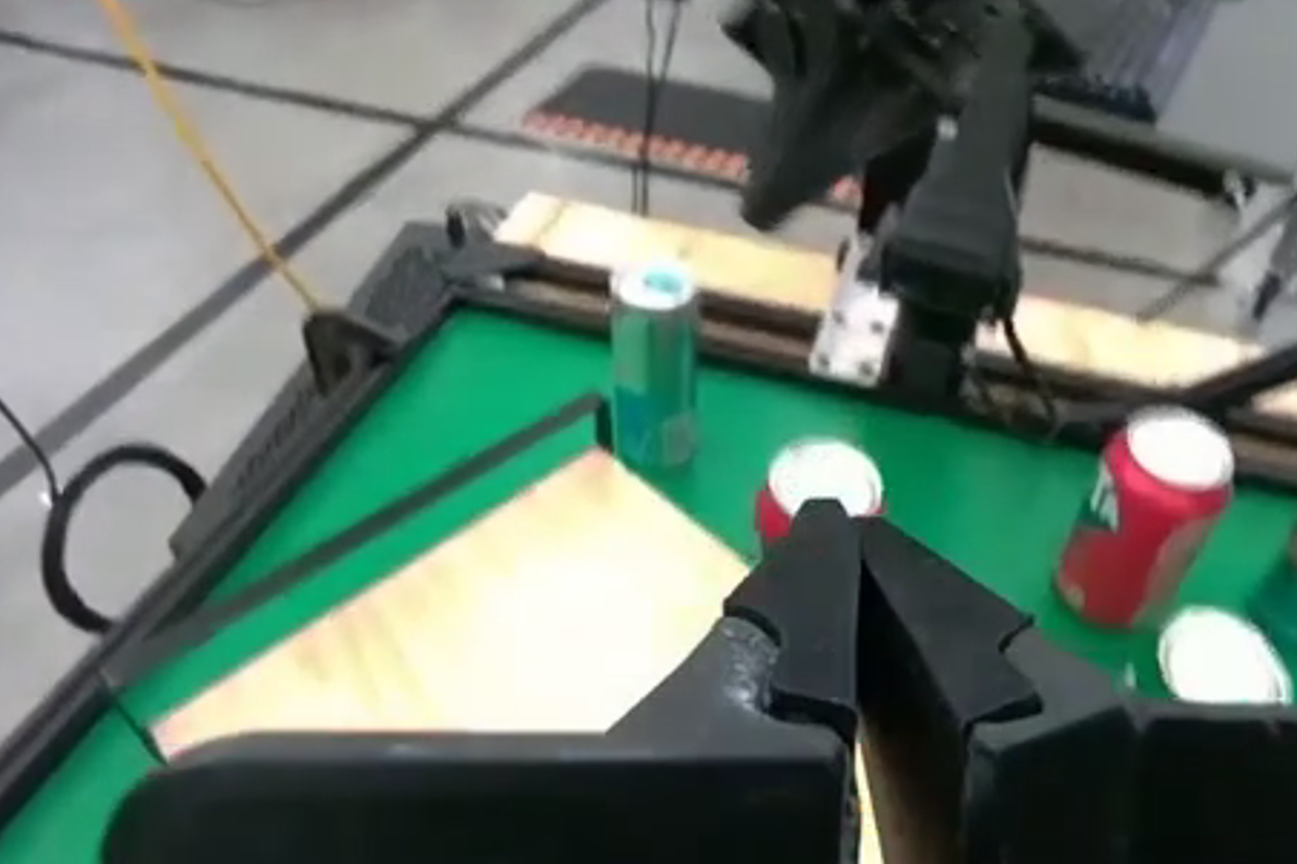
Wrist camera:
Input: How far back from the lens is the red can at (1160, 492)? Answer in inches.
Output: 19 inches from the camera.
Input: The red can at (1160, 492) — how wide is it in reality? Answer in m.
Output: Roughly 0.06 metres.
